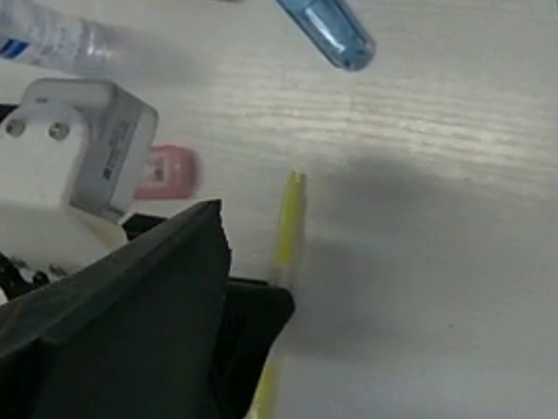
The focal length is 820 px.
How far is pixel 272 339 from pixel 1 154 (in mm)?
161

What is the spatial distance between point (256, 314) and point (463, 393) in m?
0.101

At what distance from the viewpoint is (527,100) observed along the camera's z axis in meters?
0.358

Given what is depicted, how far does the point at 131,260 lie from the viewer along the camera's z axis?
0.391 ft

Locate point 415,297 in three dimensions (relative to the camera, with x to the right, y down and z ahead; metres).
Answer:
(0.064, 0.041, 0.383)

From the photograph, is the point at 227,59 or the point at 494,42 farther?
the point at 227,59

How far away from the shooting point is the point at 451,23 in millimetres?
375

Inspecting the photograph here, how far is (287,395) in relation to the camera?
0.413 meters

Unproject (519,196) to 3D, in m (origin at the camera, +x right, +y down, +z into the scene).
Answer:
(0.109, -0.006, 0.360)

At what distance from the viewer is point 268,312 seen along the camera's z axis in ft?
1.257

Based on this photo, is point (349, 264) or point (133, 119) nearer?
point (133, 119)

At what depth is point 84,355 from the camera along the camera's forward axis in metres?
0.095

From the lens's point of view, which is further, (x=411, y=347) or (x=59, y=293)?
(x=411, y=347)

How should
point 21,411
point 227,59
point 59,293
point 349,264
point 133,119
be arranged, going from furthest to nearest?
1. point 227,59
2. point 349,264
3. point 133,119
4. point 59,293
5. point 21,411

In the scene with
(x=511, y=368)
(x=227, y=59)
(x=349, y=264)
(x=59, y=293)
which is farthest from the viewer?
(x=227, y=59)

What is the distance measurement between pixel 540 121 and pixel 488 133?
2.5cm

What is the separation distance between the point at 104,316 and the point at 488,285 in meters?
0.292

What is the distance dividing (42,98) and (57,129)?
0.050ft

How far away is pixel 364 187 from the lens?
1.297ft

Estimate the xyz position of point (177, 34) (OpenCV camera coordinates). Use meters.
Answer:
(-0.053, -0.094, 0.444)

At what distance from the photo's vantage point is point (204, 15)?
43.7 cm

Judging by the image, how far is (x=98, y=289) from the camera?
10.7 cm

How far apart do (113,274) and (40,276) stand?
20.9 cm
